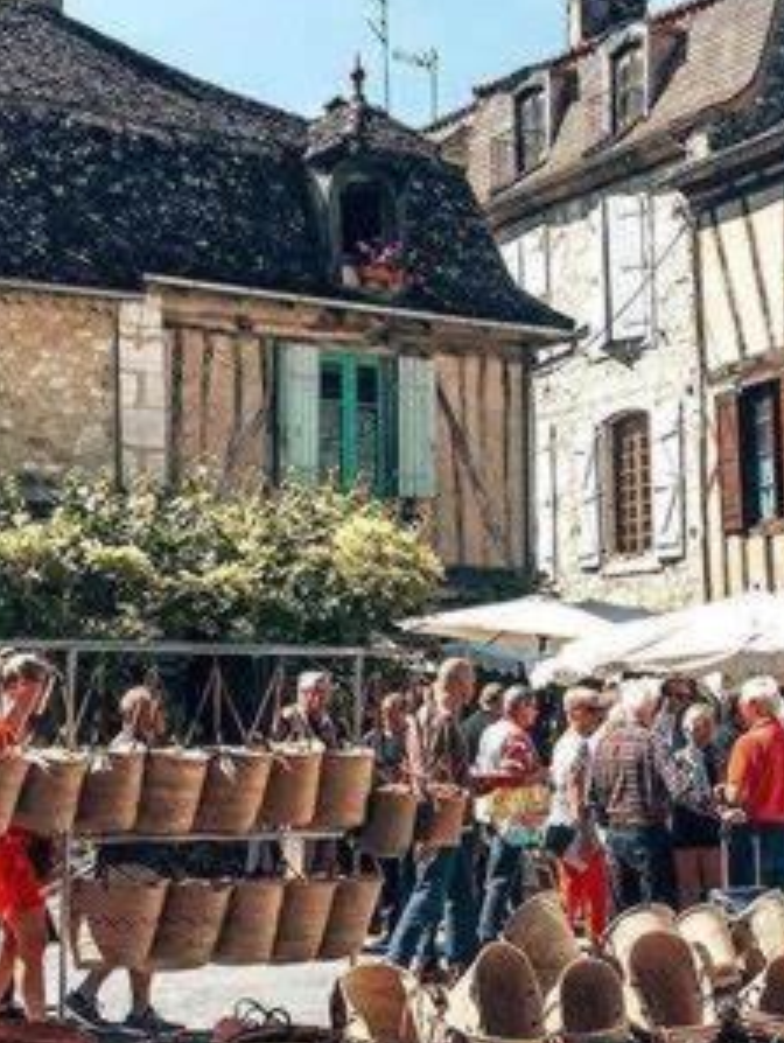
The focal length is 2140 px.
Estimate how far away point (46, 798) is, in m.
7.121
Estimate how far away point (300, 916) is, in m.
7.684
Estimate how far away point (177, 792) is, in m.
7.273
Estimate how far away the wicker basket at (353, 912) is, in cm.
777.7
